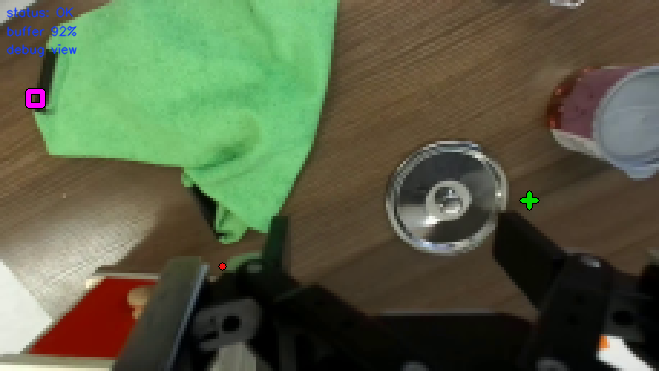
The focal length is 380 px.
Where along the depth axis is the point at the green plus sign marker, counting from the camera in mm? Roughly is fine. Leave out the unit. 313
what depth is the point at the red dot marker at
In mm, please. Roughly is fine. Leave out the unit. 336
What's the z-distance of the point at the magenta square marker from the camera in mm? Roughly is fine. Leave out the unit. 286
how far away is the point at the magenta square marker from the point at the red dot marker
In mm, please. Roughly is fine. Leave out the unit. 194
